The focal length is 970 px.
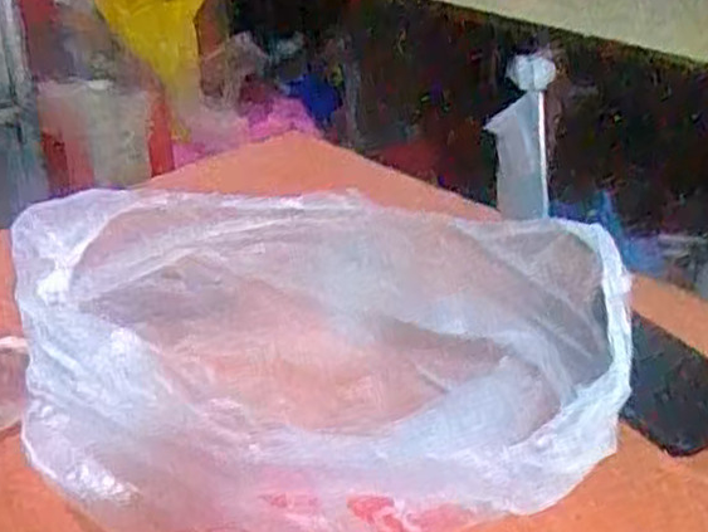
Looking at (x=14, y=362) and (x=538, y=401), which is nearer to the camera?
(x=538, y=401)

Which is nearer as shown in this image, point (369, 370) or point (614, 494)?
point (614, 494)

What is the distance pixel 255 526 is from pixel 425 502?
7.4cm

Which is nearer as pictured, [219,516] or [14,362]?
[219,516]

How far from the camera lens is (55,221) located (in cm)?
44.8

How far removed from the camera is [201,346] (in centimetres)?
52.7

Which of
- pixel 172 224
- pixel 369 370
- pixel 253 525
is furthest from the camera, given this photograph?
pixel 369 370

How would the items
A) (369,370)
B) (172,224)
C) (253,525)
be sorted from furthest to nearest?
(369,370), (172,224), (253,525)

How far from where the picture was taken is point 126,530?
0.42 metres

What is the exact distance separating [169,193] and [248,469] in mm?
129

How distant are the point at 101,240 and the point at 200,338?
88 mm

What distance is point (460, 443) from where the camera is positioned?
423 millimetres

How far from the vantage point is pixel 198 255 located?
19.13 inches

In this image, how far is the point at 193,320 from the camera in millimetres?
518

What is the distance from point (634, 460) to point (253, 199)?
22.1 centimetres

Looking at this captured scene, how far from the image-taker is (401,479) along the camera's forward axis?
0.42 m

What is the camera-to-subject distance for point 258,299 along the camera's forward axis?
50.9 centimetres

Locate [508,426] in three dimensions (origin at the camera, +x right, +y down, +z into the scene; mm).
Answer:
(68, 70, 421)

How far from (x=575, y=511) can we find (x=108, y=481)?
0.691 feet

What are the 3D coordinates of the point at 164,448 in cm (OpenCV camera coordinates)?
(-8.3, 8.0, 42.6)

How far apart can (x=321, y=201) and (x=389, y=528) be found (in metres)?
0.15

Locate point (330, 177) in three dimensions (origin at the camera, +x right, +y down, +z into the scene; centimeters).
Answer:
(-1.1, -4.0, 43.9)

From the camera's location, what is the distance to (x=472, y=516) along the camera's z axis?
42.5 centimetres
